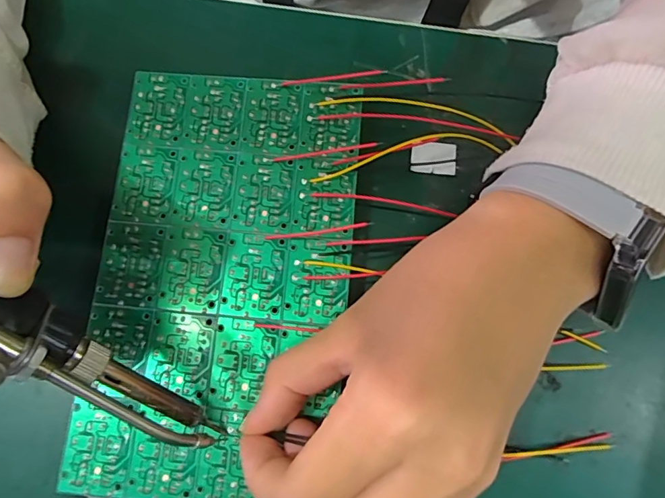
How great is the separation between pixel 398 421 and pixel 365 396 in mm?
10

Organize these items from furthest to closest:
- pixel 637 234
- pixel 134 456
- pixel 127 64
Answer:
pixel 127 64 → pixel 134 456 → pixel 637 234

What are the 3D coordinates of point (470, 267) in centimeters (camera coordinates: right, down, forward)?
(4.2, 0.5, 14.6)

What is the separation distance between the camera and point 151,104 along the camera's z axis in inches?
7.92

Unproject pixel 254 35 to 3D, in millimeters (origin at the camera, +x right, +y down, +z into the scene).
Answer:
(-40, -108, 229)

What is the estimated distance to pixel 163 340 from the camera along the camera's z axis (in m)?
0.183

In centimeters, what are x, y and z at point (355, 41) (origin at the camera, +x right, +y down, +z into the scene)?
(1.1, -10.2, 22.6)

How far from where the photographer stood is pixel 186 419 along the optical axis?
163 mm

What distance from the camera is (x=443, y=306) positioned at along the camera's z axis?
13.8 cm

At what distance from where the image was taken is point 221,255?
19.1 cm

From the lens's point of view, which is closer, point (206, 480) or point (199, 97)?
point (206, 480)

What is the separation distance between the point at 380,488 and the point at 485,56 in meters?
0.194

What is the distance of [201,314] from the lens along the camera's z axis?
186 millimetres

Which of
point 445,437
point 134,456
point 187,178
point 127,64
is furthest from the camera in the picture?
point 127,64

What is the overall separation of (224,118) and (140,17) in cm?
8.5

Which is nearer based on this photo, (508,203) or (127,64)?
(508,203)

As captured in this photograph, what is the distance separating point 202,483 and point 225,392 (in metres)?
0.033

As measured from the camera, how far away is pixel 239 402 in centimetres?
18.0

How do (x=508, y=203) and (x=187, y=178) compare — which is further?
(x=187, y=178)

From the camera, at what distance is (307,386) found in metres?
0.163

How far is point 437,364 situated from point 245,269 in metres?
0.092

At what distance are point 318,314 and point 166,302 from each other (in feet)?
0.203

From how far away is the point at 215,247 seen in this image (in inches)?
7.52
